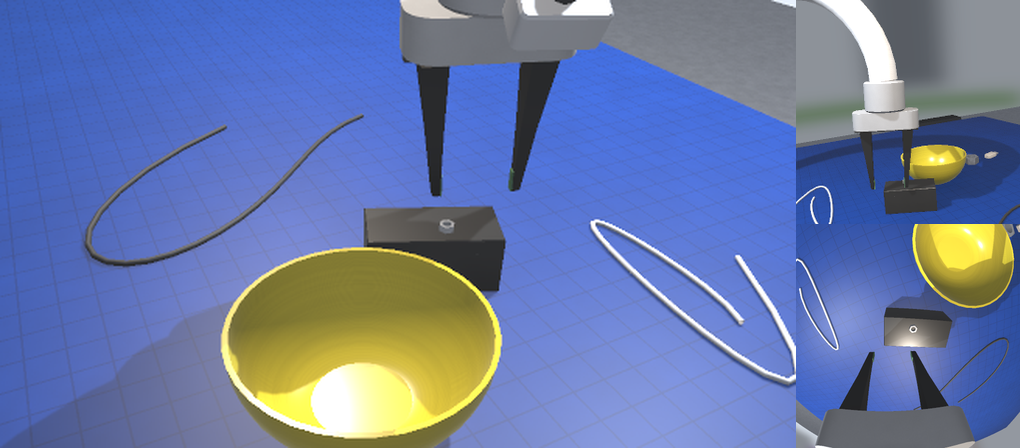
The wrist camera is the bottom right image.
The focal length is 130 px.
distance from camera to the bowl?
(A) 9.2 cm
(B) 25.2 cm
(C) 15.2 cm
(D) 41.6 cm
C
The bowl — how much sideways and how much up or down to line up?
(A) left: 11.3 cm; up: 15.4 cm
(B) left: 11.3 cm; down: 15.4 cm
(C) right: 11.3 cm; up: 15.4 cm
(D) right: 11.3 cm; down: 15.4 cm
C
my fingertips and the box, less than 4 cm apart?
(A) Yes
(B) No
B
